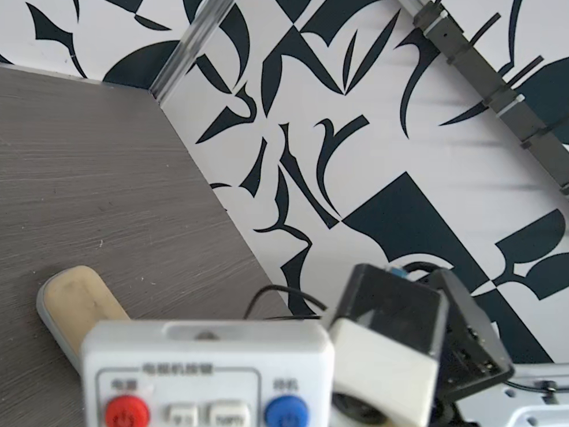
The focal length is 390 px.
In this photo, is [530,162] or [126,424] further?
[530,162]

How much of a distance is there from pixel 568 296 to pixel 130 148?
2.320ft

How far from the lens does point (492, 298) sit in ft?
2.24

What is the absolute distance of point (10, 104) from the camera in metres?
0.50

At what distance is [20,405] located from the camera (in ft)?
0.99

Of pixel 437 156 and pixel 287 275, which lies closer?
pixel 437 156

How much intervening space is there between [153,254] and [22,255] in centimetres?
19.5

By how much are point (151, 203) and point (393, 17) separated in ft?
1.58

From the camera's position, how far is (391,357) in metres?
0.12

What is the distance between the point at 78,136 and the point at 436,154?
1.880 feet

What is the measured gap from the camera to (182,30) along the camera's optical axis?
81.3 cm

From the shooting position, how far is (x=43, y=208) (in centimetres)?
44.6

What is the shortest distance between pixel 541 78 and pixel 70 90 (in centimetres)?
70.9

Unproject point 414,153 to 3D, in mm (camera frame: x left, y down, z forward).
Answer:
(-203, -88, 710)

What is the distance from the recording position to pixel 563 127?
0.63 meters

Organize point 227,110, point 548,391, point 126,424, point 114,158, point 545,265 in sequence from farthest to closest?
point 227,110, point 545,265, point 114,158, point 548,391, point 126,424

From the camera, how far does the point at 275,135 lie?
80.0 cm

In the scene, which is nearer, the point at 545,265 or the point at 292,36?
the point at 545,265

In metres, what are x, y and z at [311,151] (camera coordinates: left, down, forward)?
(-0.042, -0.107, 0.777)

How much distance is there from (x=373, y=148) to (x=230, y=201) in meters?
0.30

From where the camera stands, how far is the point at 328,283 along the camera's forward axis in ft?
2.58

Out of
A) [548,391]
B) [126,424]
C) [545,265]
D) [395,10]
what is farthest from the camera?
[395,10]

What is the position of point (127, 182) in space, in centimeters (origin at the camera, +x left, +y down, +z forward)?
(25.7, -4.9, 60.4)
